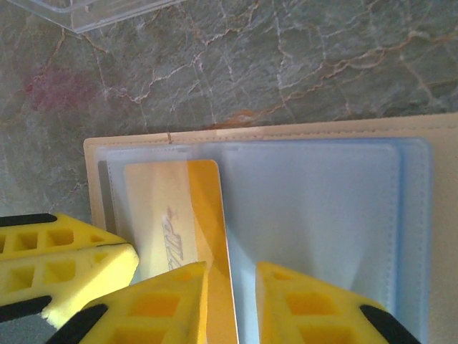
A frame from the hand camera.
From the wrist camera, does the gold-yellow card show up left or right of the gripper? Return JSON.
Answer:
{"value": "left"}
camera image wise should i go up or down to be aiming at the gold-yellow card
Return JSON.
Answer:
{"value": "up"}
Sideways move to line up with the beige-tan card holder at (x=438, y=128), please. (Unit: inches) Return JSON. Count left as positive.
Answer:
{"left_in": -2.0}
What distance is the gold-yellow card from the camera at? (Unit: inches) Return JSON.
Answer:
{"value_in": 4.5}
